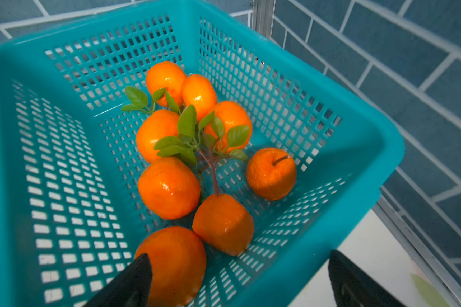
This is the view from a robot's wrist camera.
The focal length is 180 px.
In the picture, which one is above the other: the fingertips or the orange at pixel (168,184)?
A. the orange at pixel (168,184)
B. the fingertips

A

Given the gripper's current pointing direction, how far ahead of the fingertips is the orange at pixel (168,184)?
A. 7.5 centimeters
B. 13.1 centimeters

A

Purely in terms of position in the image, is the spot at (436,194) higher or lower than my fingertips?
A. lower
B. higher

B

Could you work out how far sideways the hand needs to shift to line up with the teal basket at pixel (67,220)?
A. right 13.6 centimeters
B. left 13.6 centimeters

B

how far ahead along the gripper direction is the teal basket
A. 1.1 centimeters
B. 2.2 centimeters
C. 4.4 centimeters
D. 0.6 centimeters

C

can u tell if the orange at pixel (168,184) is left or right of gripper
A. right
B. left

B

